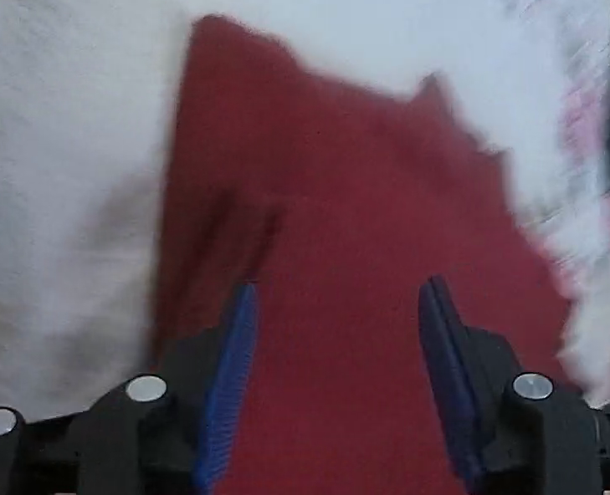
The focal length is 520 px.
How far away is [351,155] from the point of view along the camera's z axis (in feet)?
0.746

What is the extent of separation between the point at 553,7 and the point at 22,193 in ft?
2.180

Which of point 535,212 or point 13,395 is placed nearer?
point 13,395

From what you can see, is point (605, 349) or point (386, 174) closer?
point (386, 174)

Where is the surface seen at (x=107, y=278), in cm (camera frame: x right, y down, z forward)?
(-6.0, 1.1, 14.8)

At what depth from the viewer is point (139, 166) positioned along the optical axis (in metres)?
0.158

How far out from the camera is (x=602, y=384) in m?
0.683

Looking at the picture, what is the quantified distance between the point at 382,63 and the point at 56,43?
20.2 centimetres

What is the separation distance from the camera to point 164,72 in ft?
0.540

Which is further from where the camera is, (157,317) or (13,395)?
(157,317)

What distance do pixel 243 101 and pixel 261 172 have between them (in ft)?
0.091

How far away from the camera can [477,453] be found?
0.067 meters

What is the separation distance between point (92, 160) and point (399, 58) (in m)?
0.220

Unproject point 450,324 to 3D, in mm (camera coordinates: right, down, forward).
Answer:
(28, 16, 98)

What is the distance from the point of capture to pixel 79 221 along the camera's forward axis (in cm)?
14.1

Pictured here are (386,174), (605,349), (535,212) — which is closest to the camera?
(386,174)

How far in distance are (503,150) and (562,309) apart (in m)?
0.191

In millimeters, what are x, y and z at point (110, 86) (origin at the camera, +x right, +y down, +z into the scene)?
(-62, -49, 149)

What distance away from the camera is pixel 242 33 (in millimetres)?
188

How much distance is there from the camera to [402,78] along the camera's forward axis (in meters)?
0.301

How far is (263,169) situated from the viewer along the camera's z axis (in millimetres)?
190

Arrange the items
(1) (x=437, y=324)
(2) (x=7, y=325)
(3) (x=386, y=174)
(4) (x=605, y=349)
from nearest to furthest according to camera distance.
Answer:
(1) (x=437, y=324) < (2) (x=7, y=325) < (3) (x=386, y=174) < (4) (x=605, y=349)

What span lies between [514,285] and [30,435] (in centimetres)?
37.9
